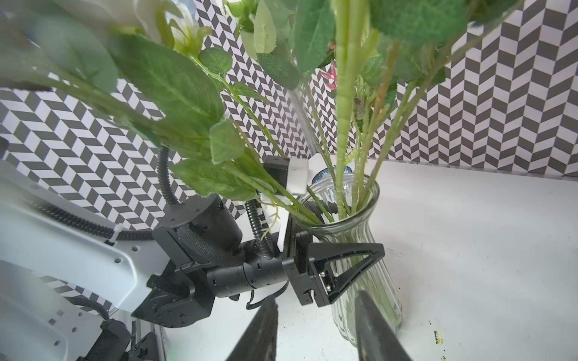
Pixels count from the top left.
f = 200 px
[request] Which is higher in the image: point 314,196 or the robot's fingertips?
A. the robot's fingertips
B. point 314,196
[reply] B. point 314,196
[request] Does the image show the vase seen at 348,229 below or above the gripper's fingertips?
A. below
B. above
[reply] B. above
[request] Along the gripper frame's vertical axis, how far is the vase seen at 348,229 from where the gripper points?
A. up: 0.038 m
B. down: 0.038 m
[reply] B. down: 0.038 m
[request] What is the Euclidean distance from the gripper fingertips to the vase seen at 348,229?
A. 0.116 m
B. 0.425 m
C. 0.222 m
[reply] A. 0.116 m
